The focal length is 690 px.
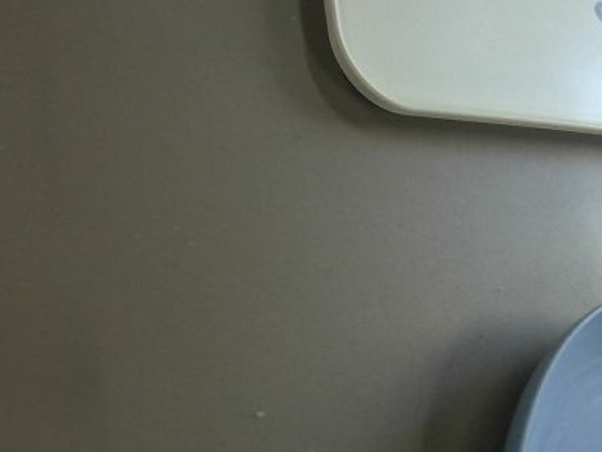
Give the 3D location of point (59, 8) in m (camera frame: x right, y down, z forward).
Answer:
(-0.086, -0.078, 0.247)

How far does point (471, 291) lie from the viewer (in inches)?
12.06

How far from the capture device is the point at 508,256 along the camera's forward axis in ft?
1.057

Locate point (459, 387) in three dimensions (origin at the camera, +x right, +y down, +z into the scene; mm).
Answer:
(67, 69, 290)

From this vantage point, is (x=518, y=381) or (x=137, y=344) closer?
(x=137, y=344)

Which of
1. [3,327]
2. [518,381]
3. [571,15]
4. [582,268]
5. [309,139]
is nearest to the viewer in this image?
[3,327]

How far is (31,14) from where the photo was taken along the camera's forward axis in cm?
24.1

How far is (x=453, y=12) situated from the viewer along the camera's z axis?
342mm

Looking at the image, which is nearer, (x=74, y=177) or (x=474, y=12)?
(x=74, y=177)

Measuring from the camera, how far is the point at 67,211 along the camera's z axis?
0.231m

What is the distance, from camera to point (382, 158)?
0.985 feet

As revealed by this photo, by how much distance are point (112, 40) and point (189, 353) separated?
118 millimetres

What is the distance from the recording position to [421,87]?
319mm

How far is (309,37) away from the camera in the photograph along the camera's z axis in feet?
0.974

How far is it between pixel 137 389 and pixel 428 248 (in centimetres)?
13.9

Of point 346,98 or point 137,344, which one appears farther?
point 346,98

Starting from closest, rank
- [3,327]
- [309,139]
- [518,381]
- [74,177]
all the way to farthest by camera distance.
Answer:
[3,327], [74,177], [309,139], [518,381]

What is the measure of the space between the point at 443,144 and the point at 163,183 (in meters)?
0.138

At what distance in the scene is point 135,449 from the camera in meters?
0.223

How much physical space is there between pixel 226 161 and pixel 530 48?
0.192 meters

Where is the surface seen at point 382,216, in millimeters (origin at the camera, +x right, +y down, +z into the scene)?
(35, -4, 293)

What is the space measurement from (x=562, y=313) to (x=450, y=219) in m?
0.076
